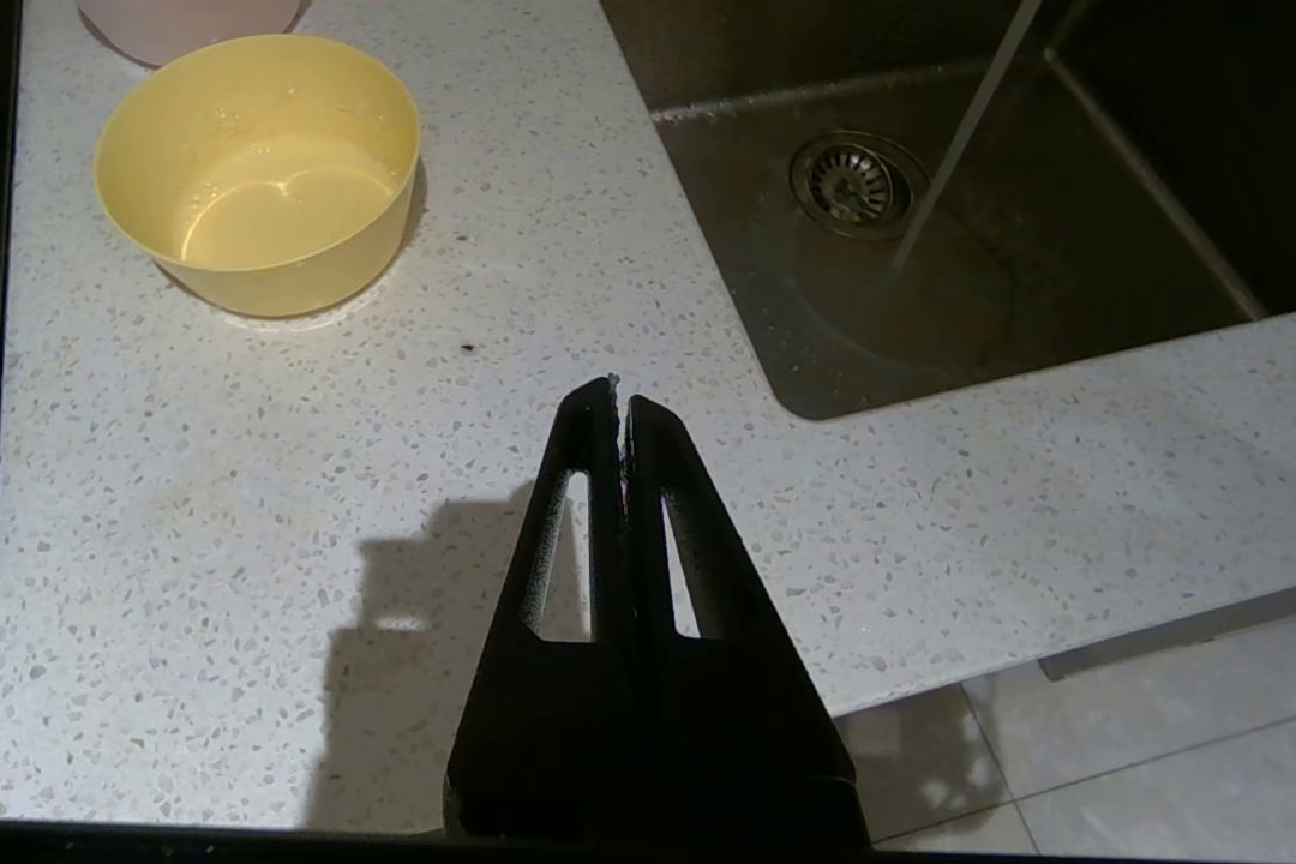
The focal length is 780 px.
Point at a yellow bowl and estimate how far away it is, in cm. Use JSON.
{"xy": [259, 169], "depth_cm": 35.8}
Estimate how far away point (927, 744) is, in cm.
95.8
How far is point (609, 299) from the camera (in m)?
0.328
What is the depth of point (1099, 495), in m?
0.287
